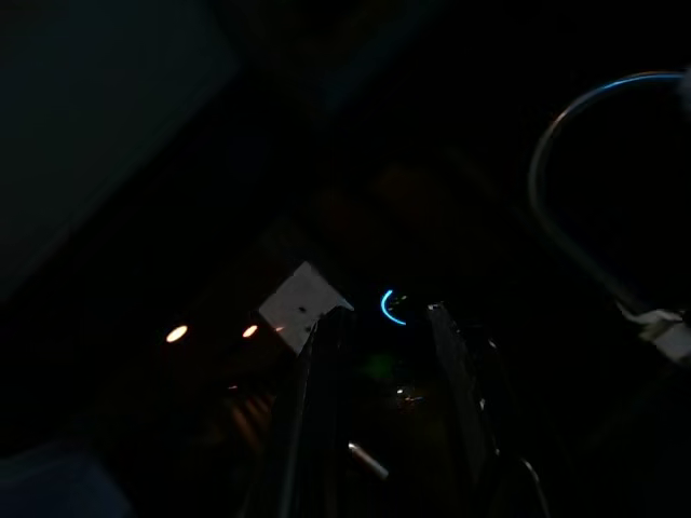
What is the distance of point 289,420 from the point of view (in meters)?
0.07

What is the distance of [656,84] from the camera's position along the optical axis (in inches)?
13.58

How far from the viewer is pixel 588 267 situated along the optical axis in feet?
1.28

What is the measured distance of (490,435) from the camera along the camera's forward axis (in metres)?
0.07

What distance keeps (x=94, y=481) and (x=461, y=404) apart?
20.78 inches

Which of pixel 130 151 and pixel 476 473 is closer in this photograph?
pixel 476 473

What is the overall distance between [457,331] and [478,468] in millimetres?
31

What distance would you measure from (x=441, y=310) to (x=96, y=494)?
50.2 centimetres

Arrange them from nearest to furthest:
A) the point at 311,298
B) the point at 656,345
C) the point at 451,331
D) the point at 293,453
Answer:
the point at 293,453, the point at 451,331, the point at 656,345, the point at 311,298

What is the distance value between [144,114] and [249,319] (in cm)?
25.7

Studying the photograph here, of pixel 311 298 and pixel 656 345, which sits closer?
pixel 656 345

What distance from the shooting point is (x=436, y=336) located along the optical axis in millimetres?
96

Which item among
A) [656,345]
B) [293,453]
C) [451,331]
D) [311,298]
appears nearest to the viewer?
[293,453]

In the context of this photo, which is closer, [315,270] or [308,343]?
[308,343]

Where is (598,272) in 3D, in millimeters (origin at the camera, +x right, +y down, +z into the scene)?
(219, 15, 388)

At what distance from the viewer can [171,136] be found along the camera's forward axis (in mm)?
529

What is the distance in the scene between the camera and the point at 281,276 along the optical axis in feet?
1.59

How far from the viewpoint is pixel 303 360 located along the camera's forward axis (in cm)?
8.6

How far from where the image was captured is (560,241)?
1.298ft

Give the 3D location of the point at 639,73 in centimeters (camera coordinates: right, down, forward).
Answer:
(22.9, -14.4, 34.9)

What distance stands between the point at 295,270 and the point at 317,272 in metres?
0.03

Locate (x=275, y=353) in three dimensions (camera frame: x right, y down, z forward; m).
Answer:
(-0.080, 0.104, 0.467)

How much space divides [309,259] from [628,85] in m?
0.33
